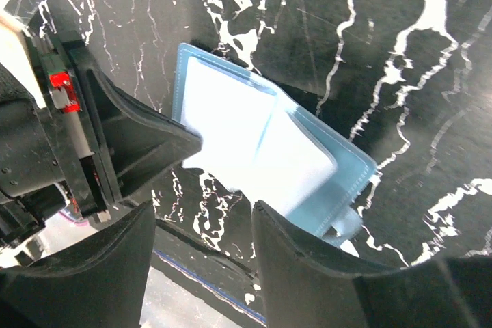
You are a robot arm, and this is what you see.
Determine if the end effector, advanced 30 millimetres along its pointing direction, would still be short of the card holder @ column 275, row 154.
yes
How much lateral travel brings the tool tip in line with the card holder? Report lengths in millimeters. Number only. Positive means right.
50
